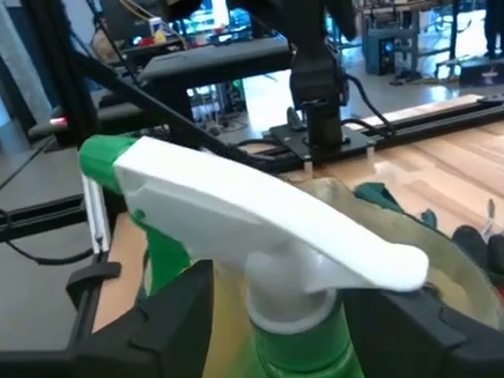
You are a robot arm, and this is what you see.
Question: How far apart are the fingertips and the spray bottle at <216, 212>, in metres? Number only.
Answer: 0.031

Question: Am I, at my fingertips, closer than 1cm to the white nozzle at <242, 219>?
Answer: No

